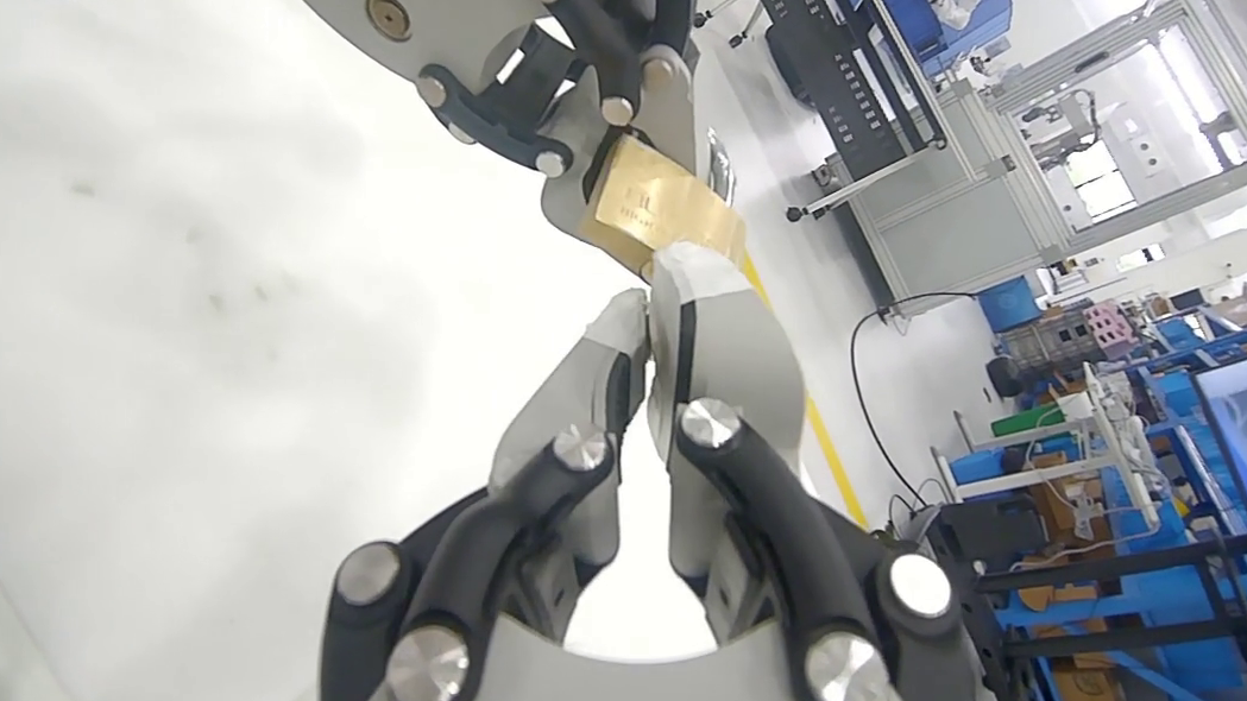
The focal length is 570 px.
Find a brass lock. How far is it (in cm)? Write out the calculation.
Pixel: (650, 202)
Edge pixels: (633, 271), (696, 177)
Span in the image = √((696 - 633)² + (271 - 177)²) = 113 px
Actual span ≈ 3.1 cm
Depth = focal length · actual span / span in the image = 570 · 3.1 / 113 = 15.6 cm
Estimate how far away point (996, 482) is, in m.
2.556
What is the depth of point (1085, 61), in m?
2.484
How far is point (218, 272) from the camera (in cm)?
22.7
